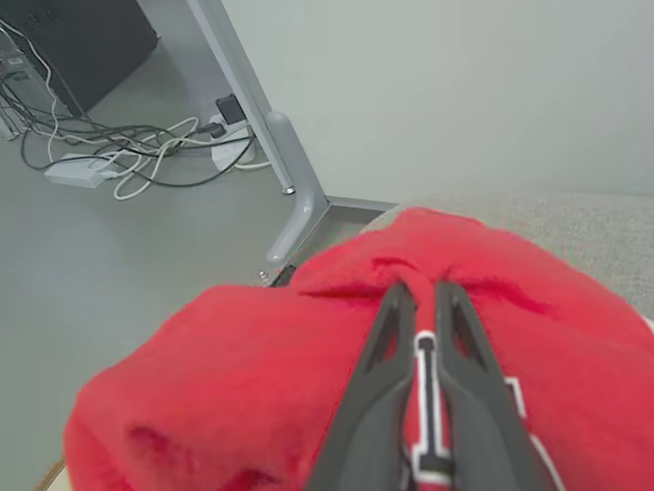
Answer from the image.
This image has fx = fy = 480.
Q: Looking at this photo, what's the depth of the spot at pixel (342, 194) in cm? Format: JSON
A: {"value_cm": 86.9}
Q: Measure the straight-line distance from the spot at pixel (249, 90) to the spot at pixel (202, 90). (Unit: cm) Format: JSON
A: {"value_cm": 75.5}
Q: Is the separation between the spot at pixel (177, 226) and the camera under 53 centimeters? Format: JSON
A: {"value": false}
